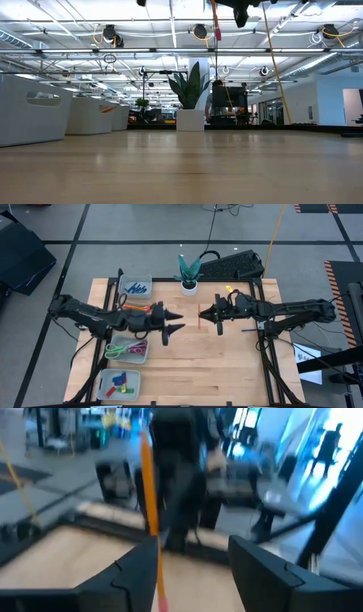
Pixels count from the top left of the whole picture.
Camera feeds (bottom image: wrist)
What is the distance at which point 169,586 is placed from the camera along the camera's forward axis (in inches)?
20.32

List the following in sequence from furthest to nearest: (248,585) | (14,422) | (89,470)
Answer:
1. (14,422)
2. (89,470)
3. (248,585)

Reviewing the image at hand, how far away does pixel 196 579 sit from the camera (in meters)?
0.555

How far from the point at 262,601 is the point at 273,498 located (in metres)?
1.056

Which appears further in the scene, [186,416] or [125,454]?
[125,454]

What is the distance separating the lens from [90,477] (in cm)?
335.2

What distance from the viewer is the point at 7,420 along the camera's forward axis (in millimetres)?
4664

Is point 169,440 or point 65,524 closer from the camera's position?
point 169,440

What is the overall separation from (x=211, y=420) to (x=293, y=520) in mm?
412

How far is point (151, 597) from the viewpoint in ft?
0.287

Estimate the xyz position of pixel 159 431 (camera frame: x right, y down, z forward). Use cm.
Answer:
(-2.4, -8.2, 22.1)

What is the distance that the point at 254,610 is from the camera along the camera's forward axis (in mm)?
81

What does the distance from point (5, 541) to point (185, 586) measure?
47.0 cm

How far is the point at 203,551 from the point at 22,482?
3.061 metres

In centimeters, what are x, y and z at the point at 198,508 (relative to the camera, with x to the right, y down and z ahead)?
(1.8, -0.1, 23.1)

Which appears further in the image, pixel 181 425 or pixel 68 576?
pixel 68 576

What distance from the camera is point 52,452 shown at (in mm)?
4029

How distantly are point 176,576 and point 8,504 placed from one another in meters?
2.498

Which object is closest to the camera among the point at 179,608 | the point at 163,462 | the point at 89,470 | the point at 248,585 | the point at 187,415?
the point at 248,585

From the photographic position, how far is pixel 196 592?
51.9 cm

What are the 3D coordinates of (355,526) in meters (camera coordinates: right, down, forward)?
(2.739, 0.259, 3.403)

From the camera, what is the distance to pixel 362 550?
2.735 metres

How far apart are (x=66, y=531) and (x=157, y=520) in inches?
22.06
